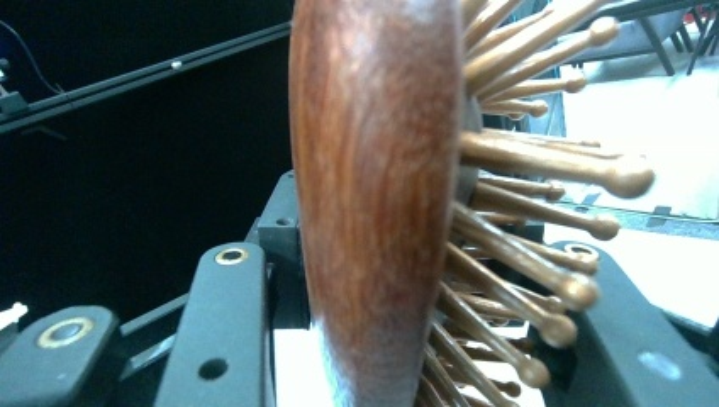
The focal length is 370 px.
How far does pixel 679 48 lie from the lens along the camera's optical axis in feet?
9.439

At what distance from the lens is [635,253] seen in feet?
1.248

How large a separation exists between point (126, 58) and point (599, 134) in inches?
93.49

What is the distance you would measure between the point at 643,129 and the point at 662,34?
4.010 feet

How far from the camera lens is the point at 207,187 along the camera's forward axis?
1.179 metres

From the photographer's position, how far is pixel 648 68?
2.839 m

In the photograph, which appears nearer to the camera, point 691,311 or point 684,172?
point 691,311

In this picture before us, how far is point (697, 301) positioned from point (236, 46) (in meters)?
1.178

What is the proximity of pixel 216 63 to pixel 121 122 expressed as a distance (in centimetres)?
31.3

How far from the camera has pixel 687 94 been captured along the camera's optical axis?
2229 millimetres

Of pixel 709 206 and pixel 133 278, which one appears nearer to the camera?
pixel 133 278

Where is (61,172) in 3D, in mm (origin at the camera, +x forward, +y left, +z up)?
(963, 783, 81)

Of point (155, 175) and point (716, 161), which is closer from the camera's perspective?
point (155, 175)

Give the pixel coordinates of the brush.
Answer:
(373, 195)

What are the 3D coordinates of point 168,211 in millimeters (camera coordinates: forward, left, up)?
(1132, 587, -25)

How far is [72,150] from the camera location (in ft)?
3.155

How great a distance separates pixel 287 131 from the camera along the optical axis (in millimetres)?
1293

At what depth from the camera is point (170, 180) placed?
1.114 m
